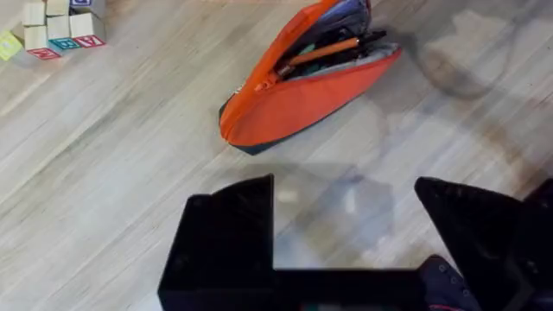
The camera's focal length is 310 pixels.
**Question:** Estimate the camera's range to pixel (505, 75). Measure in centimeters. Answer in JSON.
**Answer:** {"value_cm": 41.7}

**Question:** Tell me the distance between the camera and pixel (149, 16). Measure in centimeters. Answer in JSON.
**Answer:** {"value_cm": 43.5}

**Question:** How far is it from pixel (149, 16) over to pixel (364, 219) (centimeters)? Answer in JSON.
**Answer:** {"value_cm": 39.9}

**Question:** Say the depth of pixel (193, 44). Measure in centimeters. Answer in JSON.
**Answer:** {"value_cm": 43.0}

**Question:** From this vantage point, how far off is pixel (168, 48) (centimeters)? Answer in JSON.
**Answer:** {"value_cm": 43.0}

